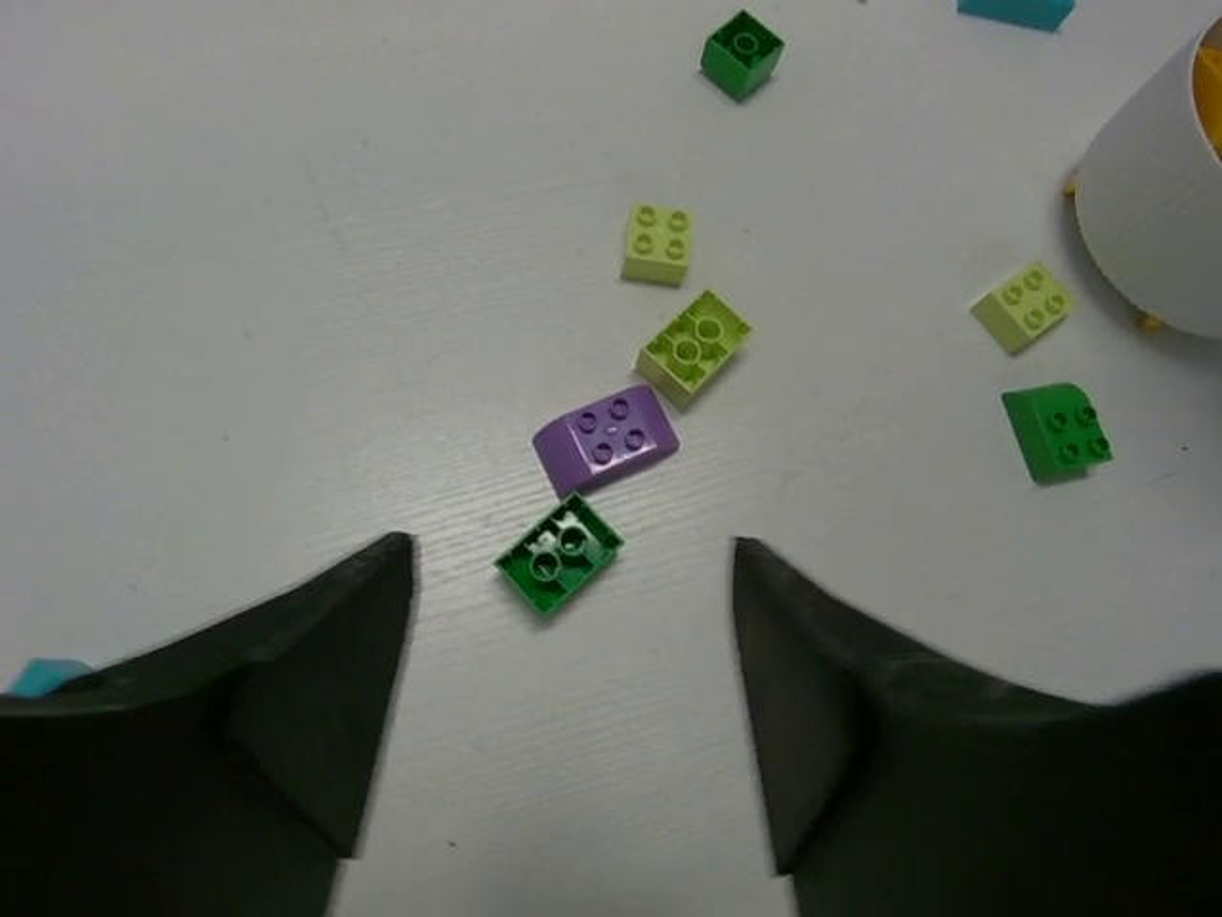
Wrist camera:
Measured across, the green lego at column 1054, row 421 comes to thirty-seven millimetres.
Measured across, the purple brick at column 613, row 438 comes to thirty-five millimetres.
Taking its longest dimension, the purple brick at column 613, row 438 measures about sixty-one millimetres.
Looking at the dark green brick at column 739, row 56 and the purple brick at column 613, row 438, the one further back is the dark green brick.
